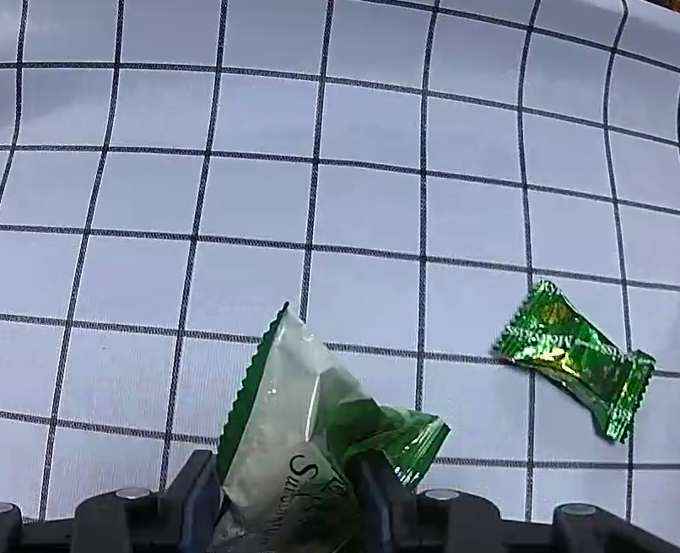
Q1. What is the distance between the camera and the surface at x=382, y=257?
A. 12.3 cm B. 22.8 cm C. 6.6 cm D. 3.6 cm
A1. B. 22.8 cm

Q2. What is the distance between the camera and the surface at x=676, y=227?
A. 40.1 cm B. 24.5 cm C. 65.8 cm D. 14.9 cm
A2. B. 24.5 cm

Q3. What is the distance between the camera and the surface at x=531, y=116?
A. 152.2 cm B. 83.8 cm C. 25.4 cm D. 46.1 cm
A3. C. 25.4 cm

